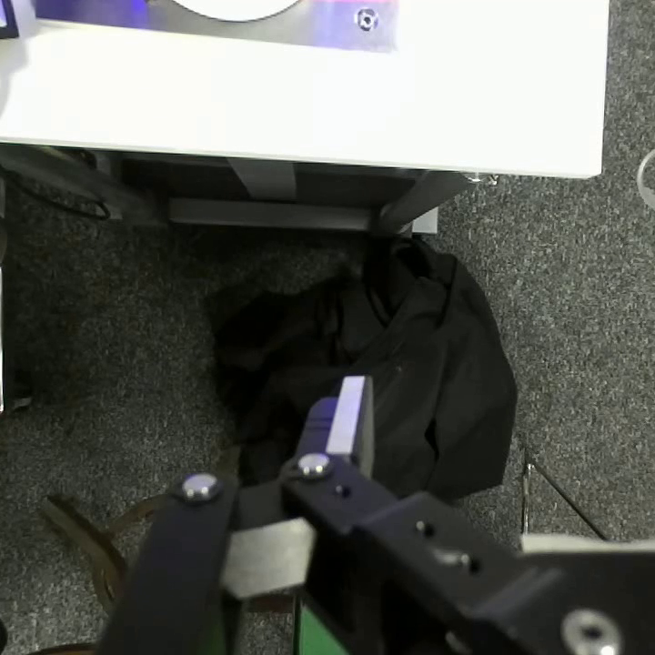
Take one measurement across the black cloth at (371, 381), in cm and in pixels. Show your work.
True size ≈ 52.1 cm
Opposite edges: (236, 414), (502, 351)
Apparent size = √((502 − 236)² + (414 − 351)²) = 273 px
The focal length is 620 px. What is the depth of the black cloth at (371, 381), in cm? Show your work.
Distance = focal length × true size / apparent size = 620 × 52.1 / 273 = 118.3 cm
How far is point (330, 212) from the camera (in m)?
1.209
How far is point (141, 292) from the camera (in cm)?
117.9
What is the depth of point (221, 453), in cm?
122.2
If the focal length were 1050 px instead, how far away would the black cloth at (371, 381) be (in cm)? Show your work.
Distance = focal length × true size / apparent size = 1050 × 52.1 / 273 = 200.4 cm
